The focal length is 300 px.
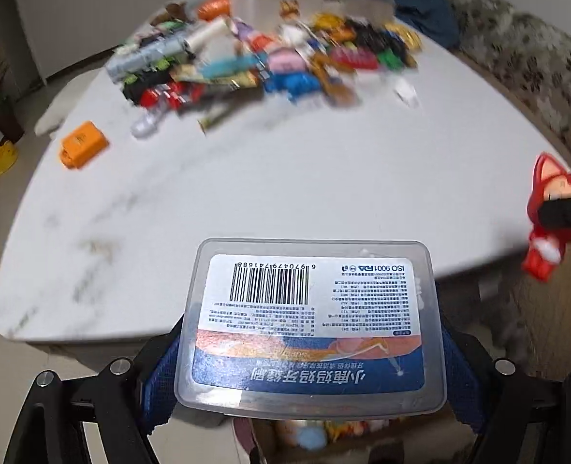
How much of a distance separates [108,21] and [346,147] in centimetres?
372.1

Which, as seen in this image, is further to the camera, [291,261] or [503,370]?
[291,261]

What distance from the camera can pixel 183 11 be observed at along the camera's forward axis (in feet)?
1.996

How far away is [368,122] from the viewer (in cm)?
32.2

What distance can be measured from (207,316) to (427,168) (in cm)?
26.7

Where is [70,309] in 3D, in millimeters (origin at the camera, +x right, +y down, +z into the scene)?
(-191, 67, 205)

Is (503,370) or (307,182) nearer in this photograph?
(503,370)

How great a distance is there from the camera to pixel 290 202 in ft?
0.842

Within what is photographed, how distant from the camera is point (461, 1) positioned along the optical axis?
1.213 meters

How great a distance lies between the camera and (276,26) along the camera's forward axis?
0.503m

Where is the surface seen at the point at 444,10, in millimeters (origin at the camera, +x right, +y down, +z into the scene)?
(902, -1327, 1207)

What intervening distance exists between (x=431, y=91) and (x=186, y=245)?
39.5 cm

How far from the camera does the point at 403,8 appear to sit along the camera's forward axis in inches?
48.50

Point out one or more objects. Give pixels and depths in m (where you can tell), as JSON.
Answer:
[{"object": "white table", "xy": [263, 185], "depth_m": 0.271}, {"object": "clear plastic box", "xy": [312, 326]}, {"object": "orange case", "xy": [82, 143], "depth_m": 0.314}]

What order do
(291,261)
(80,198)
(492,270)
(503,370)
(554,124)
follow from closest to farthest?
1. (503,370)
2. (291,261)
3. (492,270)
4. (80,198)
5. (554,124)

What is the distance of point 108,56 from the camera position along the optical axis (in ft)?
8.736

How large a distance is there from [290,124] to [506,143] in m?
0.285

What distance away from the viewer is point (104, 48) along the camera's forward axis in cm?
256.0
